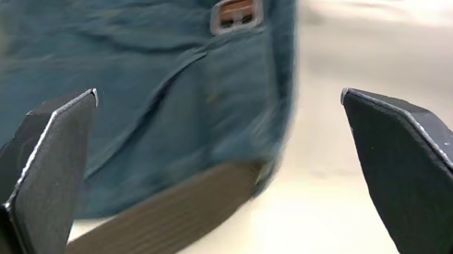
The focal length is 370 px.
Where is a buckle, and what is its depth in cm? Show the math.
Position in the image: (227, 19)
Edge pixels: (211, 19), (262, 8)
Span in the image = sqrt((262 - 211)^2 + (19 - 8)^2) = 52 px
Actual span: about 4.8 cm
Depth = focal length * actual span / span in the image = 370 * 4.8 / 52 = 34.2 cm
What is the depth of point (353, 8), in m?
0.36
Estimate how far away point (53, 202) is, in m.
0.07
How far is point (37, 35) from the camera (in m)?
0.36
